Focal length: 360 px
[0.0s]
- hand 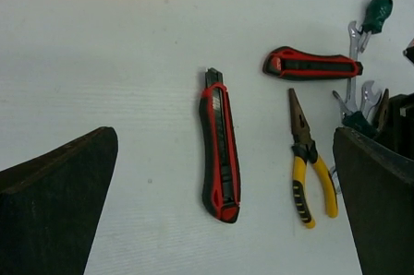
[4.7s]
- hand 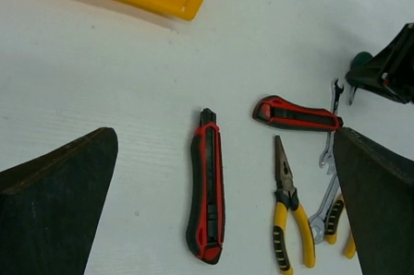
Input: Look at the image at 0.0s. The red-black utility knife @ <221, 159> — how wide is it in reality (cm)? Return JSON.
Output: {"answer_cm": 3.2}
